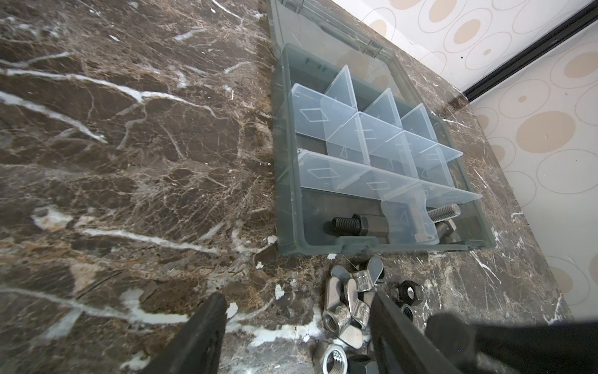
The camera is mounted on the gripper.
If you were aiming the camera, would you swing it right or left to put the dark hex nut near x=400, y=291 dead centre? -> right
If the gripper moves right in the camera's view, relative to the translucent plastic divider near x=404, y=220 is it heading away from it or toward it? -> toward it
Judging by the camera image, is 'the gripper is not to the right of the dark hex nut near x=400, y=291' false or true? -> true
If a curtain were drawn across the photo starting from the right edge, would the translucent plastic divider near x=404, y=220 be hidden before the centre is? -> yes
